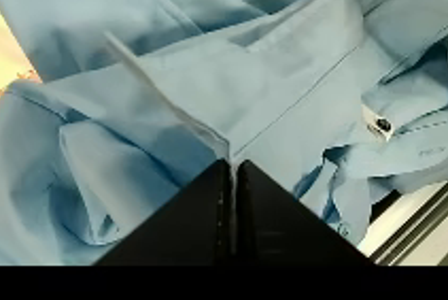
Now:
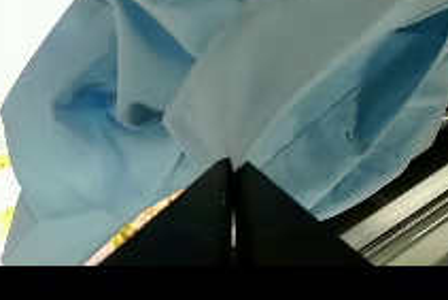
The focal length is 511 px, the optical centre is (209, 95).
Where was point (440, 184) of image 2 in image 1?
[397, 218]
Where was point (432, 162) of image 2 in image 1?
[385, 197]
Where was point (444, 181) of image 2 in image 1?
[401, 215]
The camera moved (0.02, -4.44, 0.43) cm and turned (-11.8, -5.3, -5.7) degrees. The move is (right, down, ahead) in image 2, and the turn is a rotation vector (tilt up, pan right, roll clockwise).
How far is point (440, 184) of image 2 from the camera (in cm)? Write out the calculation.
Same point in image 1: (397, 218)
Lens distortion: small
Corrected for the turn = (397, 218) rotated by (11.8, 5.3, 5.7) degrees = (437, 133)
Parallax in y = 133 - 184 = -51 px
Pixels from centre = 133 - 95 = 38 px
Depth = (focal length * move down - pixels from centre * move ahead) / parallax = (511 * (-4.44) - 38 * 0.43) / (-51) = (-2268.84 - 16.34) / (-51) = -2285.18 / (-51) = 44.8 cm
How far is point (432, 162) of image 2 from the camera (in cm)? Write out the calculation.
Same point in image 1: (385, 197)
Lens distortion: small
Corrected for the turn = (385, 197) rotated by (11.8, 5.3, 5.7) degrees = (429, 112)
Parallax in y = 112 - 162 = -50 px
Pixels from centre = 112 - 95 = 17 px
Depth = (focal length * move down - pixels from centre * move ahead) / parallax = (511 * (-4.44) - 17 * 0.43) / (-50) = (-2268.84 - 7.31) / (-50) = -2276.15 / (-50) = 45.5 cm
